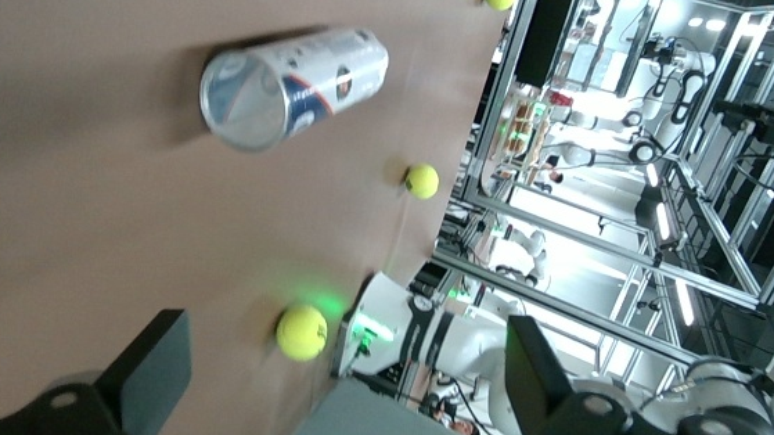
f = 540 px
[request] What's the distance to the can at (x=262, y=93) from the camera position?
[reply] Roughly 39.2 cm.
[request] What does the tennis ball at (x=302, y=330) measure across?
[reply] Close to 6.6 cm.
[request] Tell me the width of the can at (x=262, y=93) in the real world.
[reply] The can at (x=262, y=93): about 7.2 cm.
